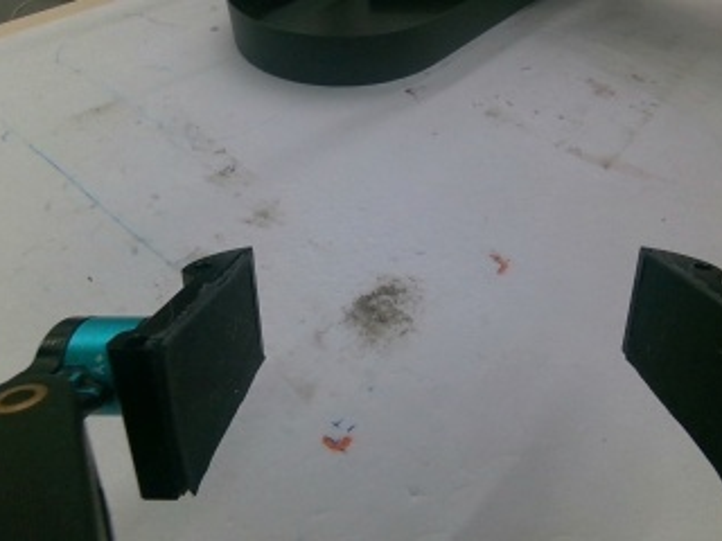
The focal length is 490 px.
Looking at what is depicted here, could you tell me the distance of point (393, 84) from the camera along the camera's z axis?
29.7 cm

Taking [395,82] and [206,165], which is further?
[395,82]

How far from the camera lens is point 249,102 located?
0.937 ft

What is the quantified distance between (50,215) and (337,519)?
0.609 ft

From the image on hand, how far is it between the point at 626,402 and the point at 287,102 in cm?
23.1

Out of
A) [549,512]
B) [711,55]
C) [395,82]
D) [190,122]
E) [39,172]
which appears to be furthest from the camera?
[711,55]

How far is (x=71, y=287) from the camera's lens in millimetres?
200

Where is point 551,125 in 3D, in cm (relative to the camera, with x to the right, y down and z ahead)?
(10.7, -8.2, 26.6)

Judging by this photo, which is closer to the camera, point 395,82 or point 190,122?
point 190,122

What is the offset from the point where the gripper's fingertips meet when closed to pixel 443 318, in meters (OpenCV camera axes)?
(0.012, 0.012, 0.073)

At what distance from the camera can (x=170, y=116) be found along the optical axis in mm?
279

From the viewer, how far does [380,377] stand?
0.17m

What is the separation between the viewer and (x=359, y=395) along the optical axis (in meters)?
0.17

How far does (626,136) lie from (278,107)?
0.20m

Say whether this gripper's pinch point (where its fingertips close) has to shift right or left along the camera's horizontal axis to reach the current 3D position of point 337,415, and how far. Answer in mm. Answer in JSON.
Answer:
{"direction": "left", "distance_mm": 27}

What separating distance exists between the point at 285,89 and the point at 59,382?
0.842ft

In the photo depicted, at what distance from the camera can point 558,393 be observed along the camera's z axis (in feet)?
0.53

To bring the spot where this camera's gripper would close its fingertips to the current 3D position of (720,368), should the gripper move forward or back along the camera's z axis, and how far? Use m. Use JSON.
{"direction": "back", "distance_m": 0.038}

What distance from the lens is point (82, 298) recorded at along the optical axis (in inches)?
7.71

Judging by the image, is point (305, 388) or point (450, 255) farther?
point (450, 255)

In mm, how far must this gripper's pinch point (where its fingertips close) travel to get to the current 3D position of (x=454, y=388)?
65

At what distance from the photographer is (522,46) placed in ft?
1.08

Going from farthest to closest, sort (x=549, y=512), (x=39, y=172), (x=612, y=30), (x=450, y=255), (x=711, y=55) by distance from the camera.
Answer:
(x=612, y=30), (x=711, y=55), (x=39, y=172), (x=450, y=255), (x=549, y=512)

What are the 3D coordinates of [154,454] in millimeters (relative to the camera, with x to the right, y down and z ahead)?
(-29, 26, 72)

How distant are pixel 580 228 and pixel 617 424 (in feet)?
0.30

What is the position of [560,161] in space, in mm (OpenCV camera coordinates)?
(103, -57, 245)

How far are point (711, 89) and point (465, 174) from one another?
0.19 meters
